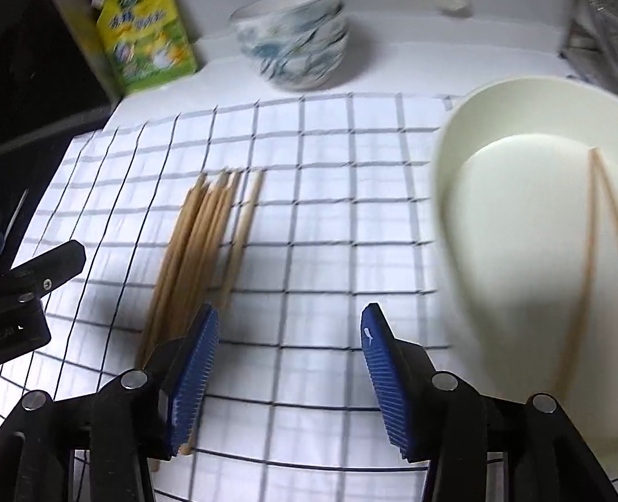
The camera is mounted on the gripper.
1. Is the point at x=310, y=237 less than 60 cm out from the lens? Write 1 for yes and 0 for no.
1
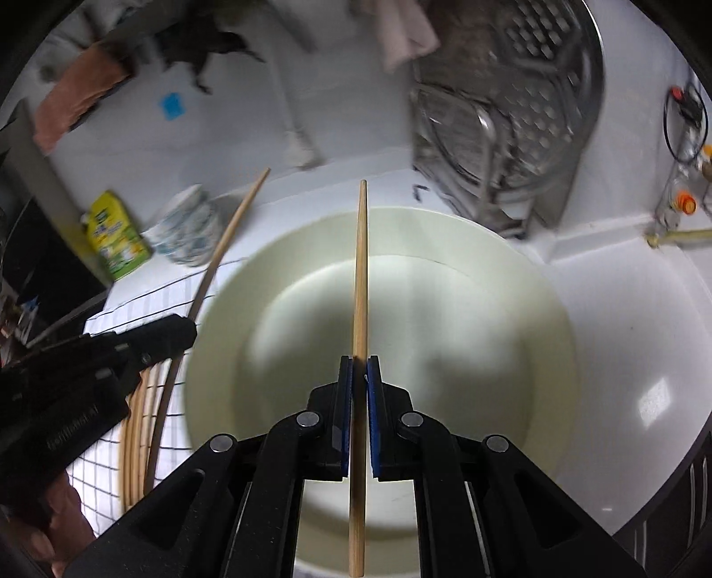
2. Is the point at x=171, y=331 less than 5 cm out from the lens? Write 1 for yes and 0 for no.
0
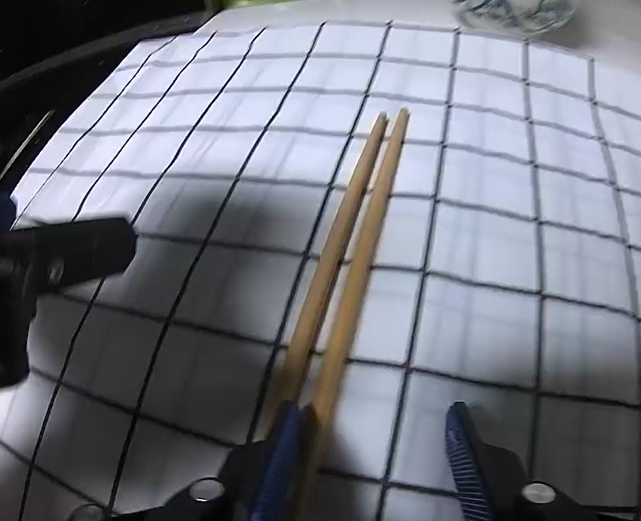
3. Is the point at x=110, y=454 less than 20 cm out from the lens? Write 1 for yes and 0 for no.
1
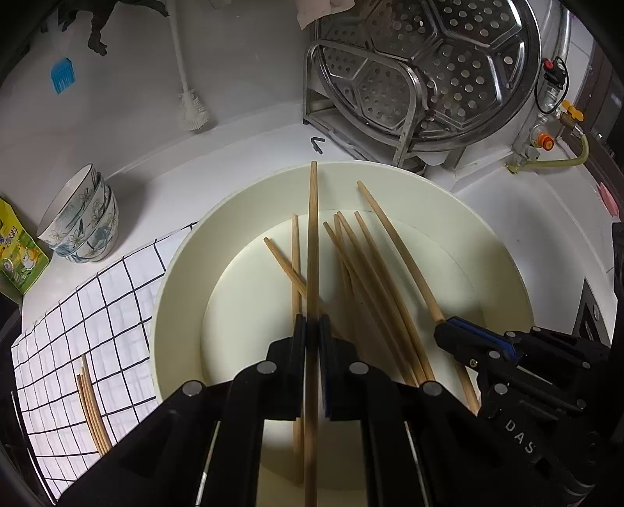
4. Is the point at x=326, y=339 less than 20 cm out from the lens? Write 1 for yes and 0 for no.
1
